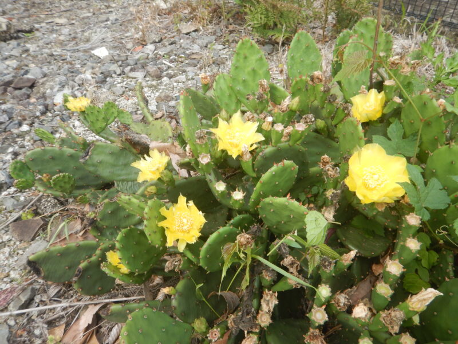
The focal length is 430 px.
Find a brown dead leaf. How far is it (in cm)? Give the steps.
Location: (362, 289)
Edges: (351, 304), (374, 276)
Apparent size = √((374 - 351)² + (304 - 276)²) = 36 px
Physical size ≈ 4.5 cm
Distance from the camera = focal length · physical size / apparent size = 430 · 4.5 / 36 = 53.8 cm
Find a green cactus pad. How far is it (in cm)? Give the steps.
Location: (62, 165)
Edges: (27, 152), (105, 182)
Apparent size = √((105 - 27)² + (182 - 152)²) = 84 px
Physical size ≈ 14.2 cm
Distance from the camera = focal length · physical size / apparent size = 430 · 14.2 / 84 = 72.7 cm
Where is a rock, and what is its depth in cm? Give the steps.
Location: (26, 229)
Edges: (11, 234), (44, 222)
Apparent size = √((44 - 11)² + (234 - 222)²) = 35 px
Physical size ≈ 6.2 cm
Distance from the camera = focal length · physical size / apparent size = 430 · 6.2 / 35 = 76.2 cm
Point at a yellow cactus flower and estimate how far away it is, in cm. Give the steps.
Location: (376, 175)
Edges: (348, 161), (405, 190)
Apparent size = √((405 - 348)² + (190 - 161)²) = 64 px
Physical size ≈ 7.1 cm
Distance from the camera = focal length · physical size / apparent size = 430 · 7.1 / 64 = 47.7 cm
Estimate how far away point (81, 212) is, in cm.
77.1
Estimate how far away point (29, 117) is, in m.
1.020
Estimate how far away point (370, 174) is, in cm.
48.8
